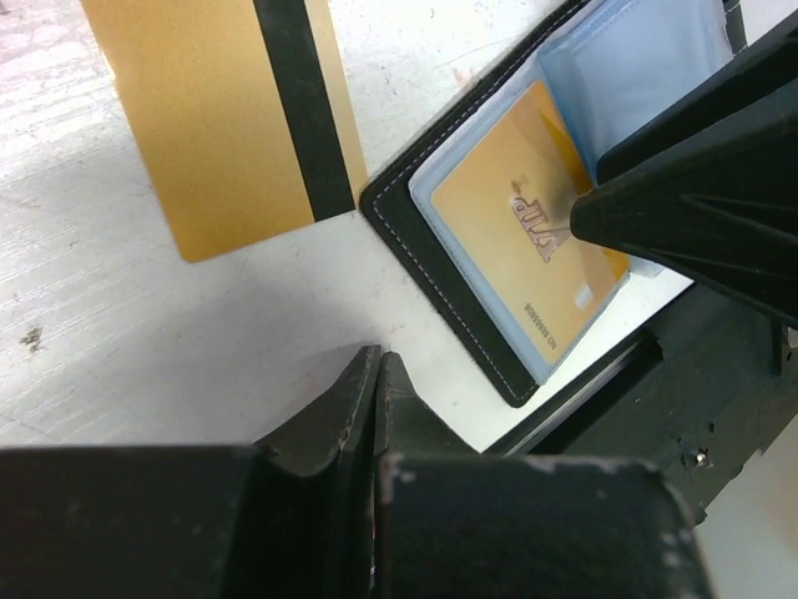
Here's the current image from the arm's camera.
The wallet @ <586, 46> should sit in the middle of the final image. Adding canvas is not allowed, only trimming: which side, right or left? -> left
Gust hitting the wallet @ <586, 46> on its centre-facing side: would it move left or right in the photo? -> right
